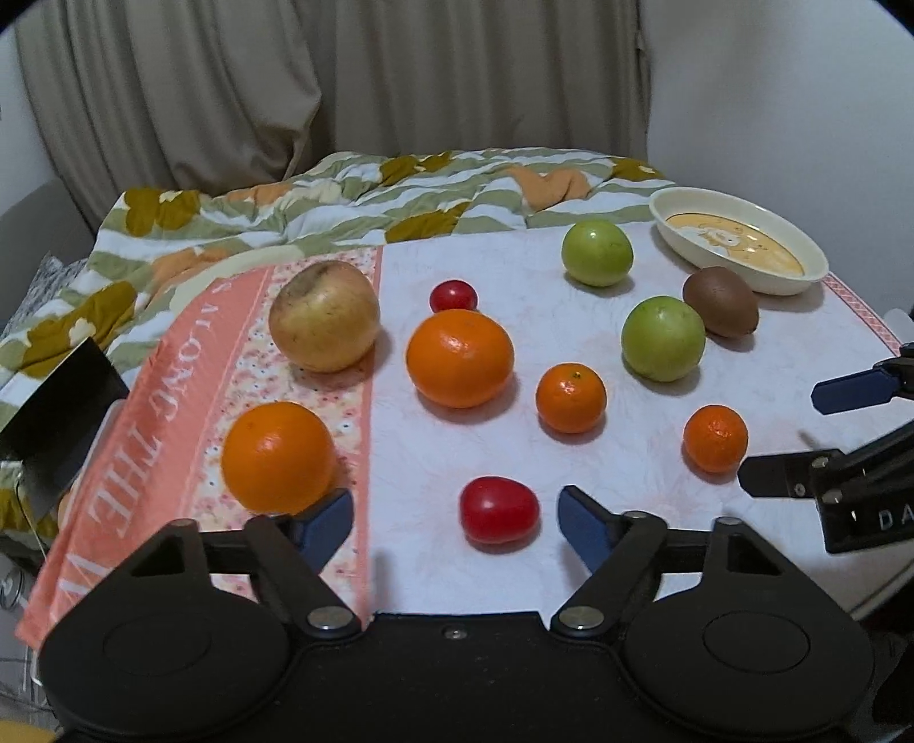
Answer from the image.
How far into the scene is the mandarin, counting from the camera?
0.209 m.
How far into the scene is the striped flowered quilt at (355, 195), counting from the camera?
1.021 m.
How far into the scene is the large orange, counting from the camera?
0.179 m.
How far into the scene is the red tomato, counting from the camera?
0.174 m.
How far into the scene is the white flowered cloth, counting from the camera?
0.238 m.
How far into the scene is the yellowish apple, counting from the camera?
0.232 m.
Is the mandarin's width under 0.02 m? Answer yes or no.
No.
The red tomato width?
0.035 m.
